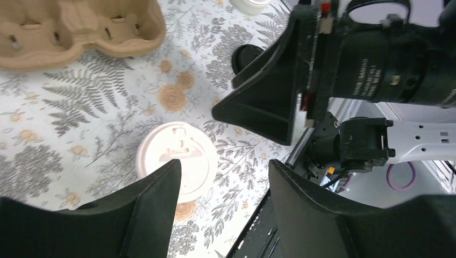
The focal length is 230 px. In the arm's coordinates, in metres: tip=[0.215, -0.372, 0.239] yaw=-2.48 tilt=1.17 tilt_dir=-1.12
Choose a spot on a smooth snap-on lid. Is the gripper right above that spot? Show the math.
Smooth snap-on lid: pixel (176, 141)
Spot straight below the gripper: (160, 177)
Gap right in the image ≈ -0.008 m, after correcting for the viewing angle (in raw pixels, the point is right of the landing spot)
Gap up in the image ≈ 0.033 m
Image right, in the arm's axes = (cos(yaw), sin(yaw)) = (cos(-2.48), sin(-2.48)) = (-0.789, -0.614)
Image up, in the arm's axes = (-sin(yaw), cos(yaw)) = (0.614, -0.789)
Move = gap right · image right + gap up · image up = -0.008 · (-0.789, -0.614) + 0.033 · (0.614, -0.789) = (0.027, -0.021) m
Target = tip + move = (0.215, -0.372) + (0.027, -0.021) = (0.242, -0.393) m
Distance to move = √(0.027² + (-0.021)²) = 0.034 m
Lined up (within 0.02 m)? 0.034 ≥ 0.02, so no
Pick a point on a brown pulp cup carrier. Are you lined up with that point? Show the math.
Brown pulp cup carrier: pixel (51, 29)
Spot straight below the gripper: (160, 177)
Gap right in the image ≈ -0.162 m
Gap up in the image ≈ 0.191 m
Image right, in the arm's axes = (cos(yaw), sin(yaw)) = (cos(-2.48), sin(-2.48)) = (-0.789, -0.614)
Image up, in the arm's axes = (-sin(yaw), cos(yaw)) = (0.614, -0.789)
Move = gap right · image right + gap up · image up = -0.162 · (-0.789, -0.614) + 0.191 · (0.614, -0.789) = (0.245, -0.051) m
Target = tip + move = (0.215, -0.372) + (0.245, -0.051) = (0.460, -0.423) m
Distance to move = √(0.245² + (-0.051)²) = 0.250 m
Lined up (within 0.02 m)? 0.250 ≥ 0.02, so no
